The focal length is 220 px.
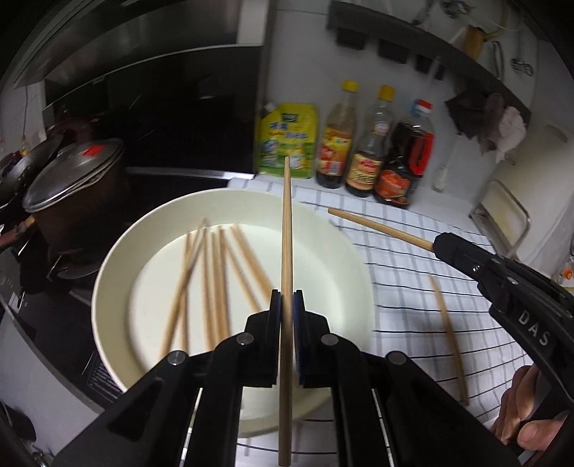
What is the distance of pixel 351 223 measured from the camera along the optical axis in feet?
1.320

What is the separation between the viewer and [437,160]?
17.76 inches

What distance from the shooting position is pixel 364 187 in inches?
18.16

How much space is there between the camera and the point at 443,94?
1.078 ft

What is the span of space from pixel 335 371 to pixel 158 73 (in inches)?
21.98

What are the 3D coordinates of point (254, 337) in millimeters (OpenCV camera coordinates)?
(-13, 37, 79)

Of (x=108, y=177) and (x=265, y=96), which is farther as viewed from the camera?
(x=265, y=96)

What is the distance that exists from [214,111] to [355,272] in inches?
15.82

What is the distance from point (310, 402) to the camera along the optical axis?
0.140m

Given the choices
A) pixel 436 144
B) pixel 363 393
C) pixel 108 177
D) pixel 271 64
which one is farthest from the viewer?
pixel 436 144

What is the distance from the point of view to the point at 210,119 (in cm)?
39.2

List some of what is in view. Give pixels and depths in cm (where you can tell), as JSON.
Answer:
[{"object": "white checked cloth", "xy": [412, 286], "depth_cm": 31.3}, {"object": "yellow refill pouch", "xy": [287, 139], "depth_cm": 46.2}, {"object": "lidded pot", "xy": [75, 180]}, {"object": "metal rack", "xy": [502, 212]}, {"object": "chopstick", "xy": [287, 223], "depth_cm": 16.8}, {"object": "wide cream bowl", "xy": [118, 258], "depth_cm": 20.3}]

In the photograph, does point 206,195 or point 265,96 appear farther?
point 265,96

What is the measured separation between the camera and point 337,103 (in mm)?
373

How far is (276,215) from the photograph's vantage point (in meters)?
0.314

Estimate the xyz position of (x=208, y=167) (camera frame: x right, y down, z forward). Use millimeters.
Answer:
(-182, -174, 473)

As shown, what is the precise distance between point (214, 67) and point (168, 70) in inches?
4.43

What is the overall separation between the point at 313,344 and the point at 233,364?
1.22 inches
